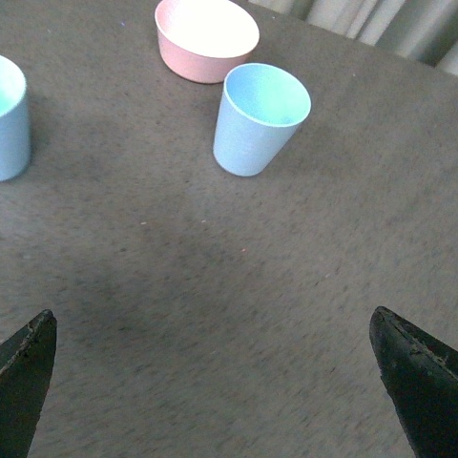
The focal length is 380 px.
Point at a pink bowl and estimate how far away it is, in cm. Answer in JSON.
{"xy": [209, 37], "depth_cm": 47.6}
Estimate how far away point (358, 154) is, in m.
0.426
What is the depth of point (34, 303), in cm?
27.5
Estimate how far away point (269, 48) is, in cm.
50.4
